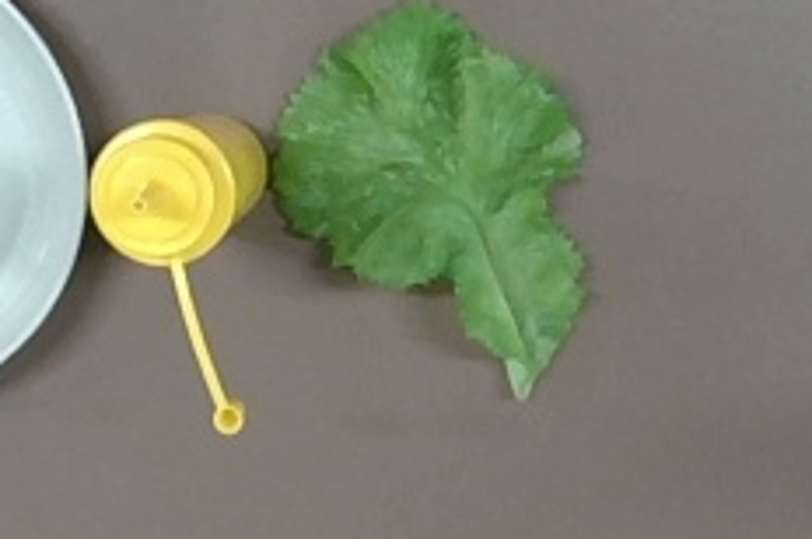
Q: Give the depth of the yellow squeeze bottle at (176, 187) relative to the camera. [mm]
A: 428 mm
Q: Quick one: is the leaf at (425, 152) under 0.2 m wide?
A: yes
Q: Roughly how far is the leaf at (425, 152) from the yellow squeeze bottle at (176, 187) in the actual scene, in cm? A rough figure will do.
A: 16 cm
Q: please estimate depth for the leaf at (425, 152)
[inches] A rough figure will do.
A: 22 in
